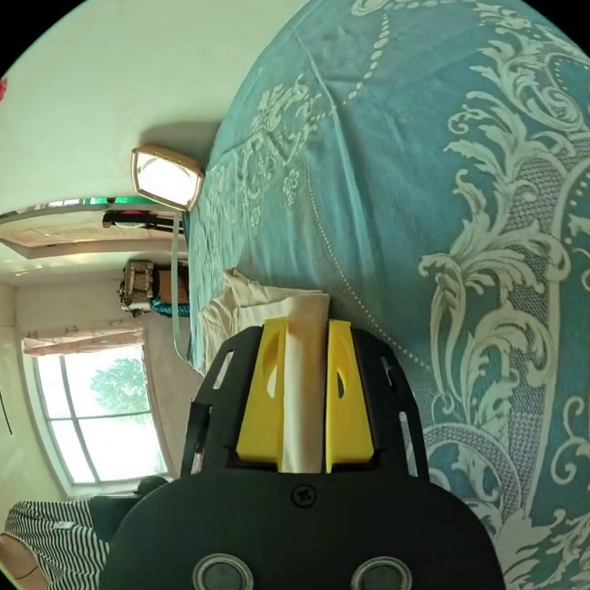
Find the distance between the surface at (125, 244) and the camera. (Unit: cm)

approx. 200 centimetres

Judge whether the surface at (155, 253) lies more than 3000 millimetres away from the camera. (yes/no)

no

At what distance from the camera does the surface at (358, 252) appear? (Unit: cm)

approx. 18 centimetres

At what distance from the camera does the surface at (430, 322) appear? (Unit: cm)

approx. 12 centimetres

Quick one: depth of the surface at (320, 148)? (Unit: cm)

approx. 23 centimetres

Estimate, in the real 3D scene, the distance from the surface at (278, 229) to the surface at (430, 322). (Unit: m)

approx. 0.25 metres

